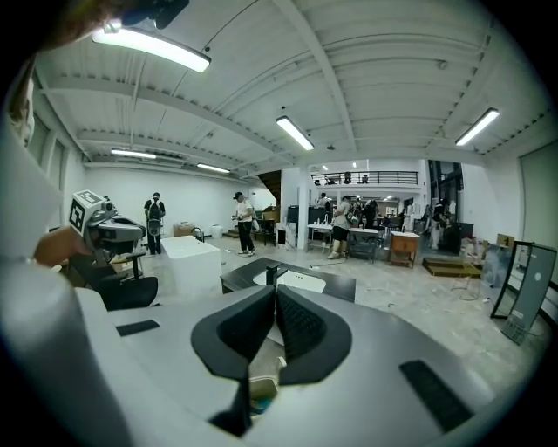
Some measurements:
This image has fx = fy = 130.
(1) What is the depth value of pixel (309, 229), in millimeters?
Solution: ~3957 mm
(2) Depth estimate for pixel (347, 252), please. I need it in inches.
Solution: ~129.4 in
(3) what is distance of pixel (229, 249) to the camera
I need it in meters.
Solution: ~3.680 m
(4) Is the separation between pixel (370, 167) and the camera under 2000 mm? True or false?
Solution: false
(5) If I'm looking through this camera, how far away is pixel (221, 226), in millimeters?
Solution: ~4805 mm
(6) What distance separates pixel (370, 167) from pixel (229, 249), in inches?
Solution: ~199.3 in
